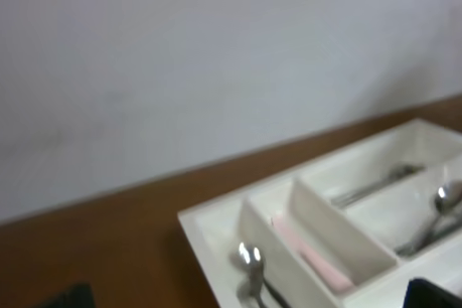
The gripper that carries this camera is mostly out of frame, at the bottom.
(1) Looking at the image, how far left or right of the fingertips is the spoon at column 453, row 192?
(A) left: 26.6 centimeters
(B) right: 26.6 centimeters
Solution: (B) right: 26.6 centimeters
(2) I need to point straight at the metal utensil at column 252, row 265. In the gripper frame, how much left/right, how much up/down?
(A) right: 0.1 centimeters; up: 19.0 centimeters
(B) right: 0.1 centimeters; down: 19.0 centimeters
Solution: (B) right: 0.1 centimeters; down: 19.0 centimeters
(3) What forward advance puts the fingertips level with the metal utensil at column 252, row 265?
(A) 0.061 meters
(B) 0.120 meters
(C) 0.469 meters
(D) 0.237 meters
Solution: (D) 0.237 meters
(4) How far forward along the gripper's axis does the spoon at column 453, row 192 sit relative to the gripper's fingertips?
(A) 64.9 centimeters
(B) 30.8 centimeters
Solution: (B) 30.8 centimeters
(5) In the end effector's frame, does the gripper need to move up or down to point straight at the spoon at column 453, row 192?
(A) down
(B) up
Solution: (A) down
